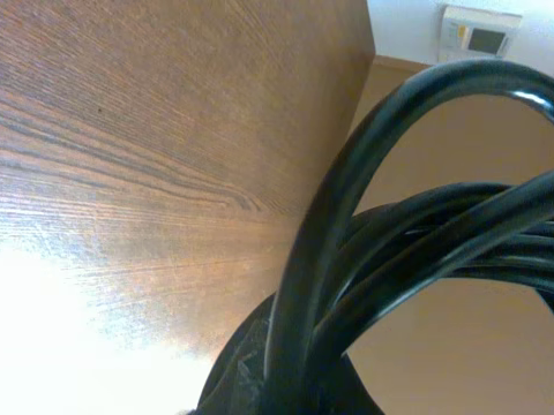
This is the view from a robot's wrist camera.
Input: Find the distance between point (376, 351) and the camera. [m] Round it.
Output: 0.83 m
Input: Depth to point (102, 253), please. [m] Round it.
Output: 0.29 m
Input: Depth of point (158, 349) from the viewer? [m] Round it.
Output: 0.41 m
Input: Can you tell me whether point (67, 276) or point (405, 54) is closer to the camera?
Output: point (67, 276)
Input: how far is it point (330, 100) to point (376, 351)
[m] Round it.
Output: 0.55 m
